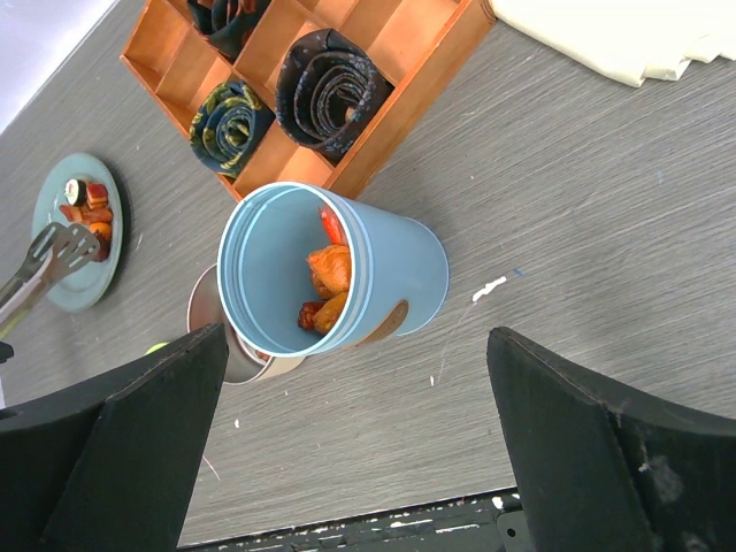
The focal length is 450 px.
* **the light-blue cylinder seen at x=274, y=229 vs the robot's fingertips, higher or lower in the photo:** Higher
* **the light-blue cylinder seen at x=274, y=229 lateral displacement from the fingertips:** Left: 2 inches
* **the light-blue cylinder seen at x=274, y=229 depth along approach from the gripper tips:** 6 inches
